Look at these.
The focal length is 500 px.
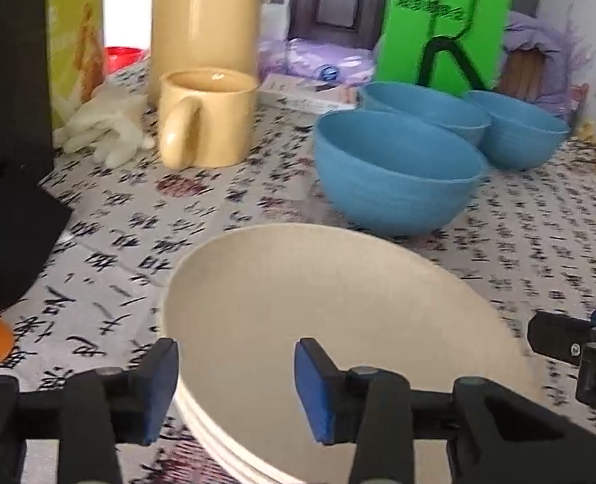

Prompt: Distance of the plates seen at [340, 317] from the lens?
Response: About 0.296 meters from the camera.

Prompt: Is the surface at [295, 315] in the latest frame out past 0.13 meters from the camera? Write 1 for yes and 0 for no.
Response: 1

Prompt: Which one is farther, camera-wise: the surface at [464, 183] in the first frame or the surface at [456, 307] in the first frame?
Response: I'd go with the surface at [464, 183] in the first frame.

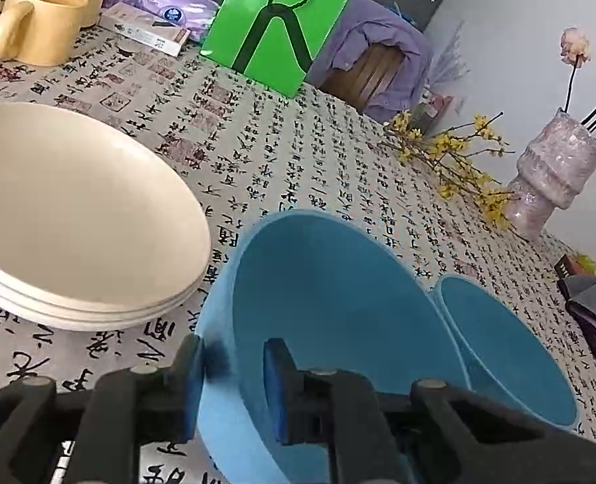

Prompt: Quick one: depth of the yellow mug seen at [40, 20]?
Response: Roughly 0.431 meters.

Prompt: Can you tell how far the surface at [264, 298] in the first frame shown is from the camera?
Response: 0.285 meters, roughly.

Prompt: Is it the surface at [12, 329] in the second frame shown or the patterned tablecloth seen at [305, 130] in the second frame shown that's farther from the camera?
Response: I'd go with the patterned tablecloth seen at [305, 130] in the second frame shown.

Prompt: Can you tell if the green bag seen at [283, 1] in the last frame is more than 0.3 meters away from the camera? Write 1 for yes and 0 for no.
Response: 1

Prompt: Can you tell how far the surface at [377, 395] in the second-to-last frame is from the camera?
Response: 0.091 meters.

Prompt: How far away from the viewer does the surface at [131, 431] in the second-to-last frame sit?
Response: It's about 0.090 meters away.

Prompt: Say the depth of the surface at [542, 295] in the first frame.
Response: 0.370 meters, roughly.

